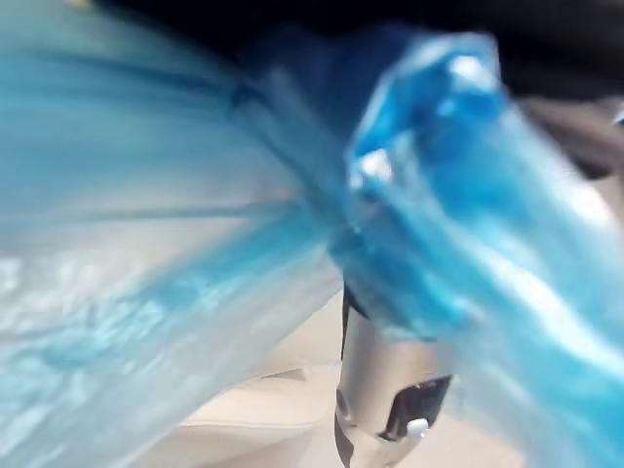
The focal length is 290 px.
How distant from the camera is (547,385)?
0.123m

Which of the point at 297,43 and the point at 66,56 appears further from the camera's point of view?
the point at 66,56

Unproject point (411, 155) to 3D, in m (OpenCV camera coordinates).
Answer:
(0.025, -0.024, 0.078)

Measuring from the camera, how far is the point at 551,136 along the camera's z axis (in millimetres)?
74

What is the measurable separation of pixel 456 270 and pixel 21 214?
0.658 ft

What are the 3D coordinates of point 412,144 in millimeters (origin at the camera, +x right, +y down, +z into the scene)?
(25, -26, 77)

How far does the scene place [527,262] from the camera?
0.114 meters

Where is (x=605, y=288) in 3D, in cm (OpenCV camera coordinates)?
(11.5, 1.8, 11.7)

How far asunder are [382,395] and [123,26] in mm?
207

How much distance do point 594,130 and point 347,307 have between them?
8.0 centimetres

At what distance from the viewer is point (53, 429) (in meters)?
0.165

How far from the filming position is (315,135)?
0.247ft

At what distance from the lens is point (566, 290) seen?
120 millimetres

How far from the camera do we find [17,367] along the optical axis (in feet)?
0.491

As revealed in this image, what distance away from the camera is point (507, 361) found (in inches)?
5.04

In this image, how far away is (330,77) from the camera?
66 mm

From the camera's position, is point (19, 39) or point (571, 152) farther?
point (19, 39)

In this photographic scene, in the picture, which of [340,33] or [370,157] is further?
[340,33]

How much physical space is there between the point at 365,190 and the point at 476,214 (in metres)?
0.042

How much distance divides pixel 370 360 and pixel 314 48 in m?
0.096

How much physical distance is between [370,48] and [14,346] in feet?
0.684
